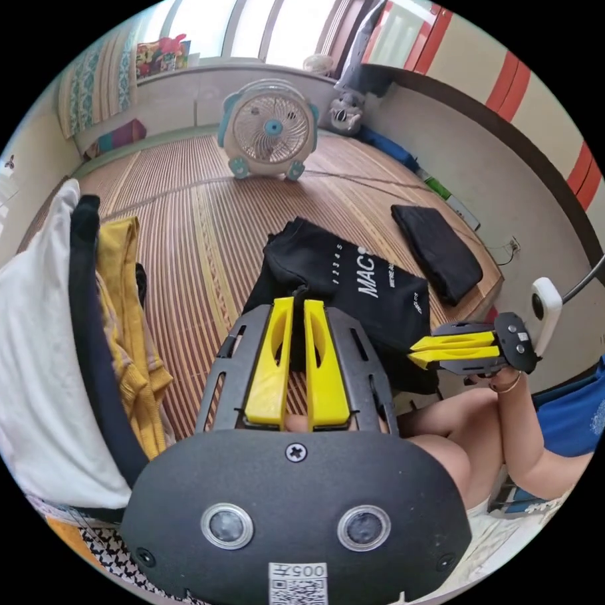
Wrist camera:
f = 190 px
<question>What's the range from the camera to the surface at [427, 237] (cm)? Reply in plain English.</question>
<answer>The surface at [427, 237] sits about 49.9 cm away.</answer>
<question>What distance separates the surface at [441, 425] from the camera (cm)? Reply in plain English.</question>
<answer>I'd say 31.0 cm.</answer>
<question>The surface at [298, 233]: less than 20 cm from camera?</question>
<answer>No.</answer>
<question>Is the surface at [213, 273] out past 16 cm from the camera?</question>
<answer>Yes.</answer>
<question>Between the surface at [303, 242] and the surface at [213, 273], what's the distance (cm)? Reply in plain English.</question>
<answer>Just about 19.0 cm.</answer>
